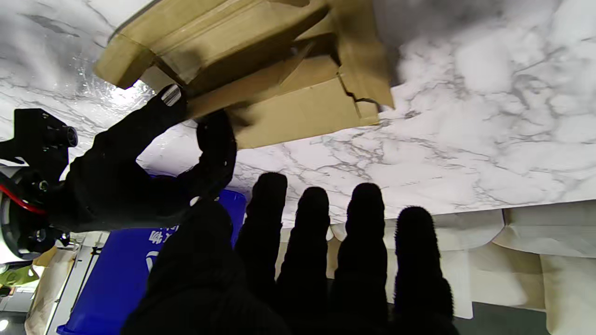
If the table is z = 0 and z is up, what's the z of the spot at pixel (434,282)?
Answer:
14.4 centimetres.
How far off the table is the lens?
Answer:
15.5 centimetres.
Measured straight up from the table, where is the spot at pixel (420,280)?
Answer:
14.4 centimetres.
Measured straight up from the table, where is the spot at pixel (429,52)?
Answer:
0.0 centimetres.
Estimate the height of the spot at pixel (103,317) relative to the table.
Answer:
21.7 centimetres.
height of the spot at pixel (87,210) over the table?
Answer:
12.0 centimetres.
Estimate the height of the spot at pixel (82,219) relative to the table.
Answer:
12.5 centimetres.
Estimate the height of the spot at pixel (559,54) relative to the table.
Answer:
0.0 centimetres.
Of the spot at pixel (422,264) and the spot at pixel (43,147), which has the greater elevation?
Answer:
The spot at pixel (422,264).
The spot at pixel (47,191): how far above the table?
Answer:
11.0 centimetres.
